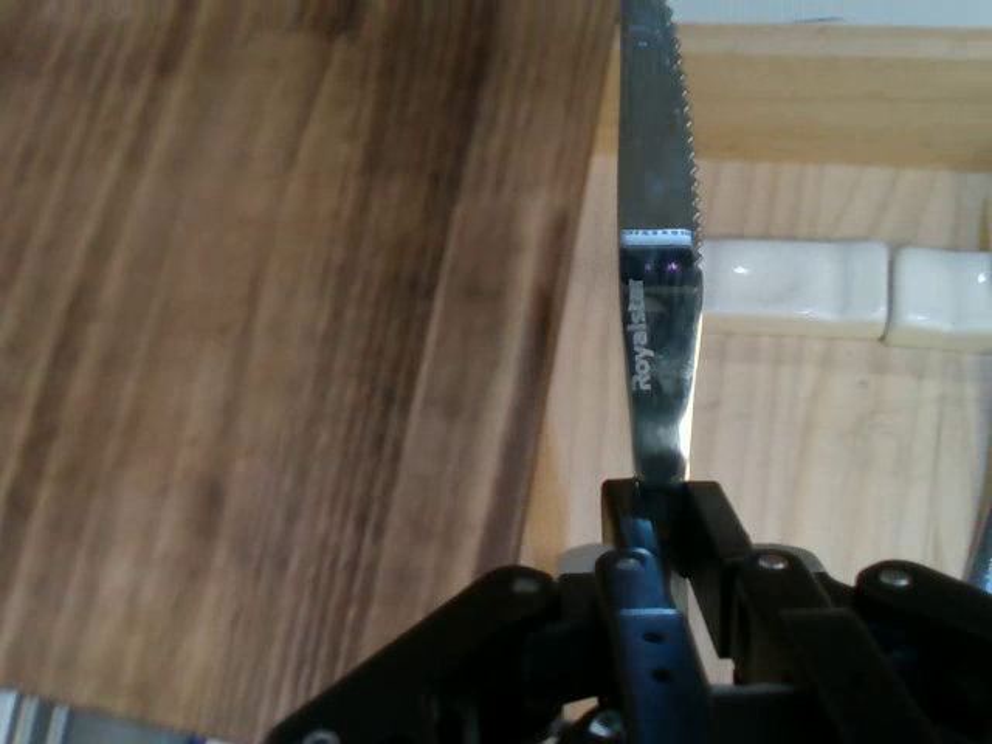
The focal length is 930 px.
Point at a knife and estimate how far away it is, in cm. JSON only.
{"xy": [656, 182], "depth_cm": 17.0}
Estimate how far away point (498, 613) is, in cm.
12.7
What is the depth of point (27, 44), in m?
0.47
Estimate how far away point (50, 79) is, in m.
0.46
